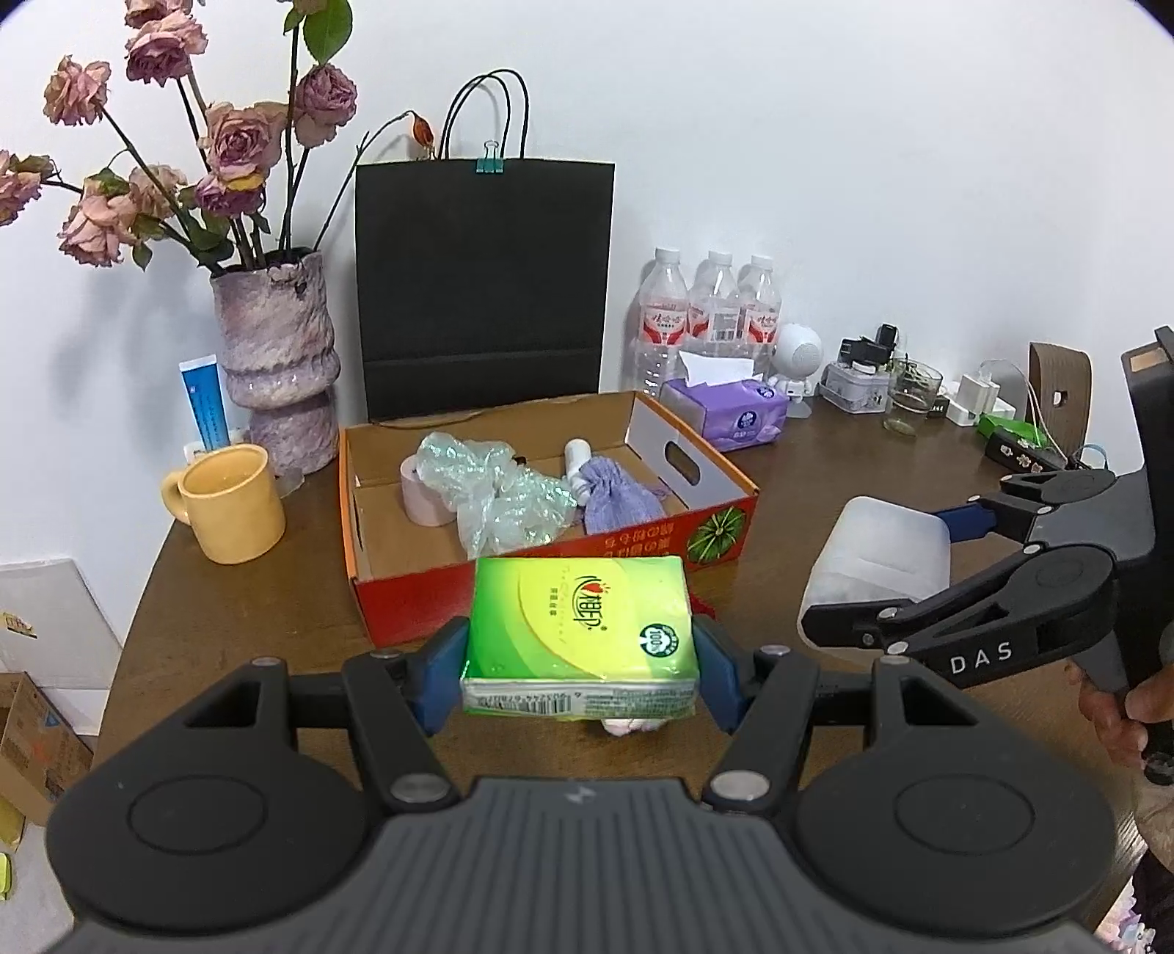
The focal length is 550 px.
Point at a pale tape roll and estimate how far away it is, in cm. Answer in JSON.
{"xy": [425, 508], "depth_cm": 48.9}
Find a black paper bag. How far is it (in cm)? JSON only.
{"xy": [483, 273], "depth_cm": 50.6}
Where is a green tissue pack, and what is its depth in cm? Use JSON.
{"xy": [593, 637], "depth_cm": 14.2}
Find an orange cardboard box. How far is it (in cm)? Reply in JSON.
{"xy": [698, 521], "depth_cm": 43.6}
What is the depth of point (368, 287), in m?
0.478
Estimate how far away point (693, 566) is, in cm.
46.7
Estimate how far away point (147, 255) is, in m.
0.332
